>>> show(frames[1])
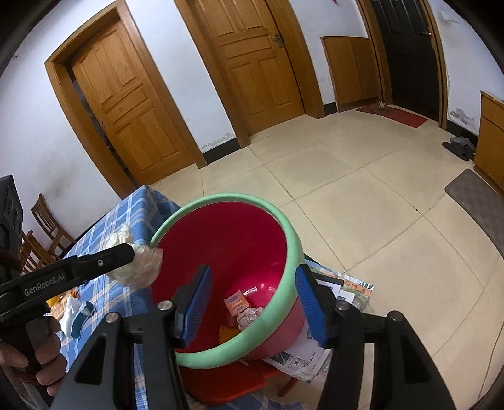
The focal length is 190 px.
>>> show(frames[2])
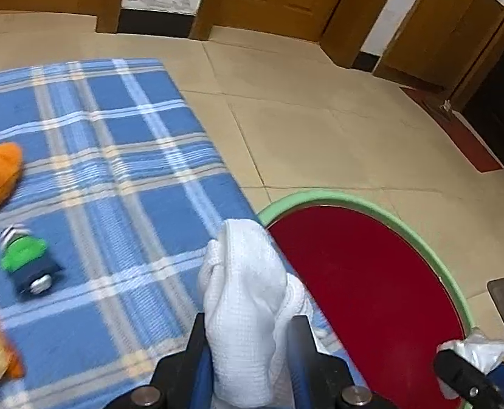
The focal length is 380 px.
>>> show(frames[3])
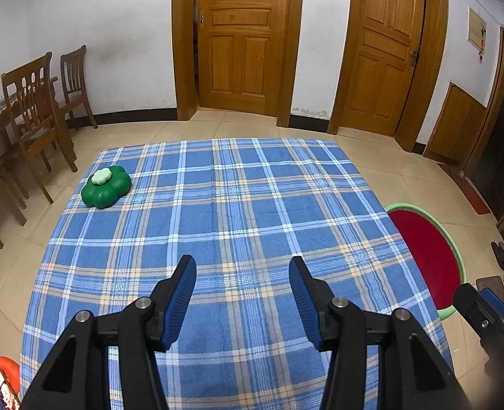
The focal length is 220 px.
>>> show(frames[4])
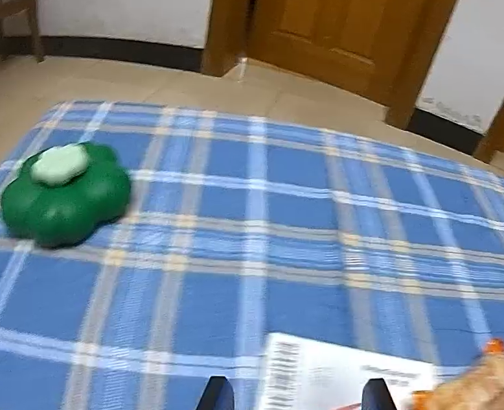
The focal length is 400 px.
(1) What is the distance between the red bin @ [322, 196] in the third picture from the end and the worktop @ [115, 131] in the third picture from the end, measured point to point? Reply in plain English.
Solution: About 18.8 centimeters.
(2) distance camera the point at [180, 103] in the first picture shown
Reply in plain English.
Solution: That's 133.4 centimeters.
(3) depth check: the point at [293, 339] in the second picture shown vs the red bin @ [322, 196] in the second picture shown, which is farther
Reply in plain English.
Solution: The farther one is the red bin @ [322, 196] in the second picture shown.
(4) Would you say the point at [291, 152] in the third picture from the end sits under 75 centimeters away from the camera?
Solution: No.
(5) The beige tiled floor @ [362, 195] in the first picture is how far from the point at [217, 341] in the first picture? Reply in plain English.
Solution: The distance is about 91.9 centimeters.
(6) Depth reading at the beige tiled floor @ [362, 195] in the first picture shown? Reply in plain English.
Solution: About 88.0 centimeters from the camera.
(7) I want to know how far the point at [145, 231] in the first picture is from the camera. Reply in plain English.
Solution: Looks like 28.6 centimeters.
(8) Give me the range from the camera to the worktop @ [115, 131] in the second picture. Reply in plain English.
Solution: Estimated at 27.8 centimeters.
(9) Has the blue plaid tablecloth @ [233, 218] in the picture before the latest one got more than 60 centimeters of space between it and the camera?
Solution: No.
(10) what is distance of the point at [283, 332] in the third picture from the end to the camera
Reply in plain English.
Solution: About 11.0 centimeters from the camera.
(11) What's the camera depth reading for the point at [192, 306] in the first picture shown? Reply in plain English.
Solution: 7.8 centimeters, roughly.
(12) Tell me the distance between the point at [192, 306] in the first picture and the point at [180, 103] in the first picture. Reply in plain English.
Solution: Estimated: 171.5 centimeters.
